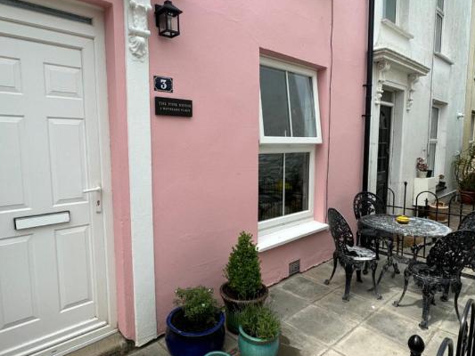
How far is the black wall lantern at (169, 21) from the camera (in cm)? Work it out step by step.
Opposite edges: (168, 0), (168, 39)
Real size ≈ 30.8 cm
Size in pixels = 39 − 0 = 39 px
Focal length ≈ 330 px
Depth = focal length × real size ÷ size in pixels = 330 × 30.8 ÷ 39 = 260.6 cm
